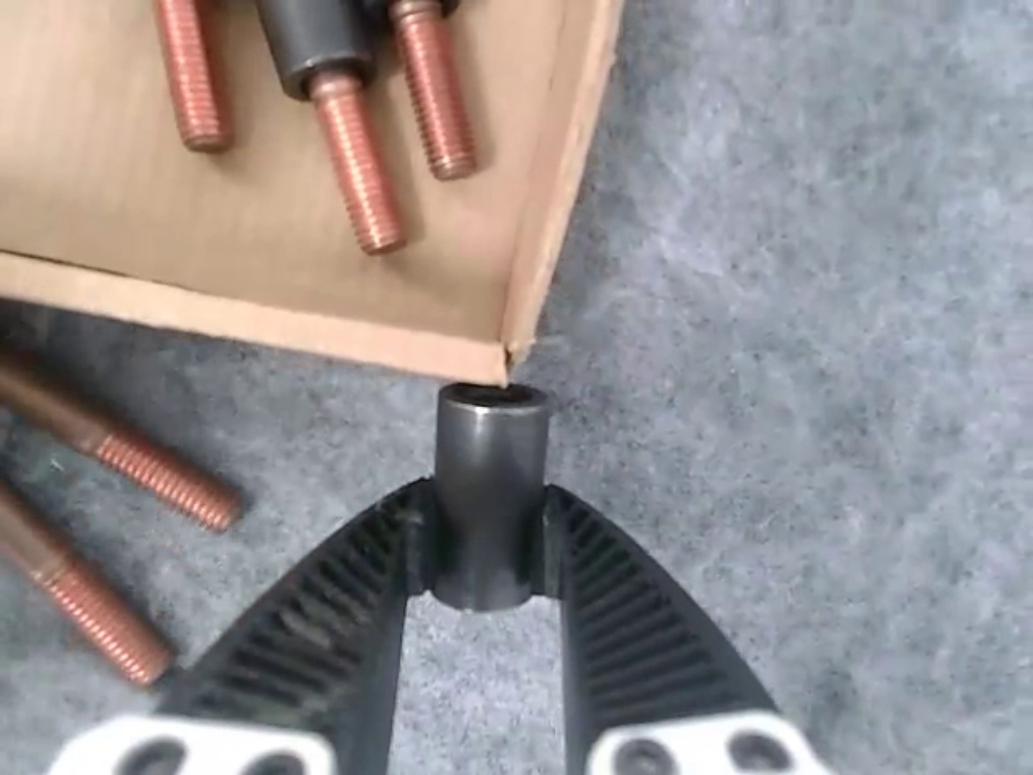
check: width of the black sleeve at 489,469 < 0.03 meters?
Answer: Yep
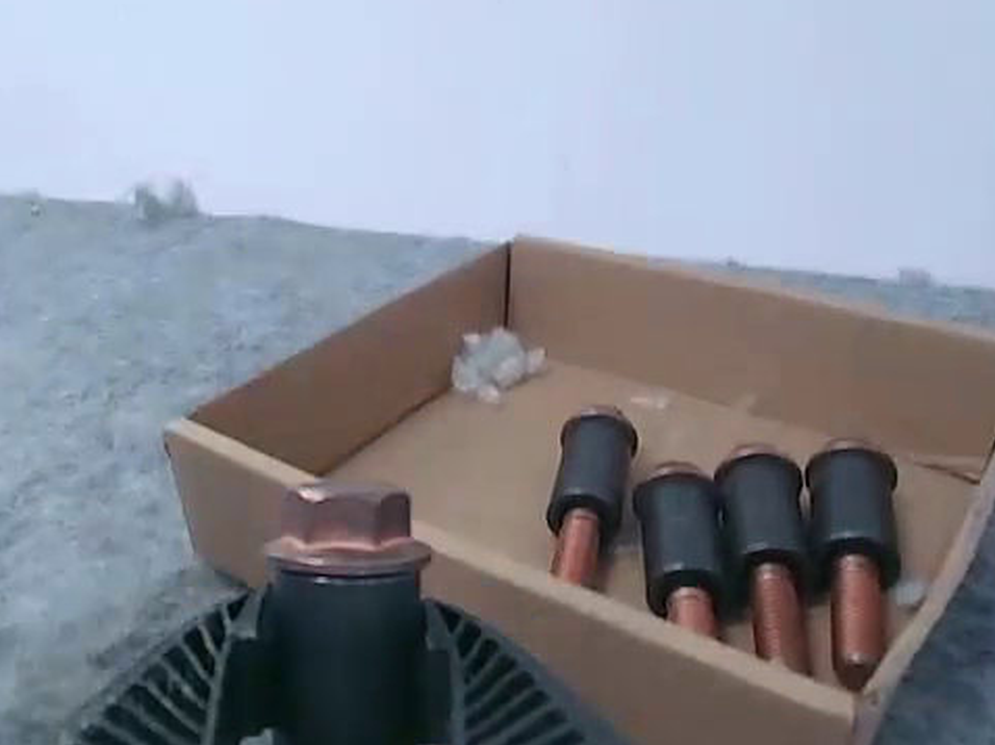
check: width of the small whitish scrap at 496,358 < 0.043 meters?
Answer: Yep
